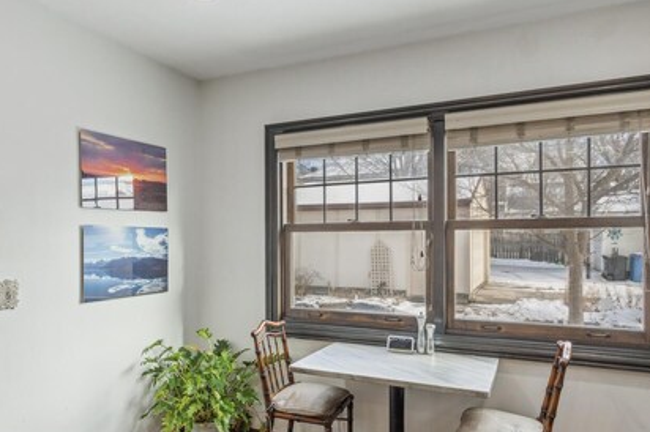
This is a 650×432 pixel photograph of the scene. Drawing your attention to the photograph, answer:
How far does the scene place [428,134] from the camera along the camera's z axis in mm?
2922

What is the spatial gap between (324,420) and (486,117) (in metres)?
1.89

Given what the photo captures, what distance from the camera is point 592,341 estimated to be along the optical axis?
2.52 meters

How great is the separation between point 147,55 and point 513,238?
2573 millimetres

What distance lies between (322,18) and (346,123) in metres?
0.68

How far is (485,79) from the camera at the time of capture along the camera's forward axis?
2.82 meters

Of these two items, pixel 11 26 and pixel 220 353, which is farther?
pixel 220 353

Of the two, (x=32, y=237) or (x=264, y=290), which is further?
(x=264, y=290)

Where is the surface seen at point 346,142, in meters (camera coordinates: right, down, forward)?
(0.14, -0.46, 3.14)

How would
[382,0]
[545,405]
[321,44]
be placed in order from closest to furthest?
[545,405], [382,0], [321,44]

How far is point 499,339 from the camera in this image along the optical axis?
2675 mm

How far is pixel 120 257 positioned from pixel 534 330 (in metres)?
2.46

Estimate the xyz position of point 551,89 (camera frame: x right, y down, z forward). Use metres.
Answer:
(1.21, -0.67, 2.65)

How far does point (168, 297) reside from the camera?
329cm

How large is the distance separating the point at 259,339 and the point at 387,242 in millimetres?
1022

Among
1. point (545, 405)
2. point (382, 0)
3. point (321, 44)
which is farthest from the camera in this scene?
point (321, 44)

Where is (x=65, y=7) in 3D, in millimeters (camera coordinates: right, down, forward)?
(-1354, -1080, 2578)

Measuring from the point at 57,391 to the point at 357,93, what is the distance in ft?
8.11

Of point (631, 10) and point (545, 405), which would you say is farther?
point (631, 10)

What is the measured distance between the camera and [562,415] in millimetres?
2505

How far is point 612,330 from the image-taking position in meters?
2.52

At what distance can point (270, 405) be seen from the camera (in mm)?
2640

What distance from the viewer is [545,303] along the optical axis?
270 cm
